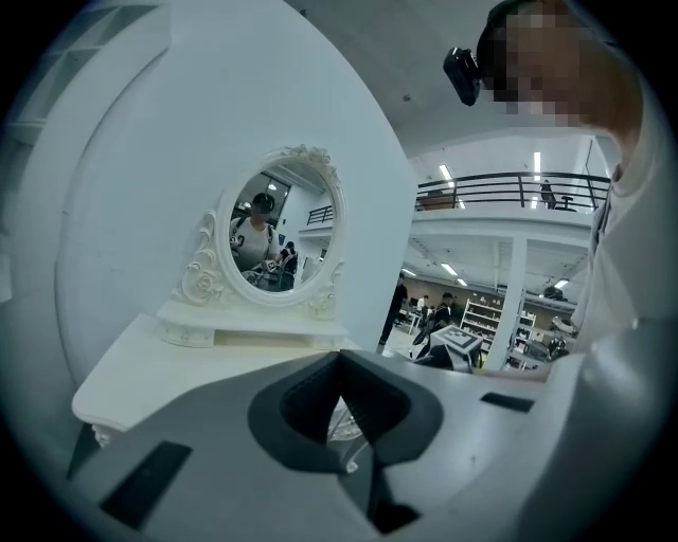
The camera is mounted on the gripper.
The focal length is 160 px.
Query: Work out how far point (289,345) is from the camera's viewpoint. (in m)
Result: 0.621 metres.
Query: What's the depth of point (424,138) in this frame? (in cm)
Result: 294.2 centimetres.
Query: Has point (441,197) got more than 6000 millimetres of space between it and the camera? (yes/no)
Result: No.
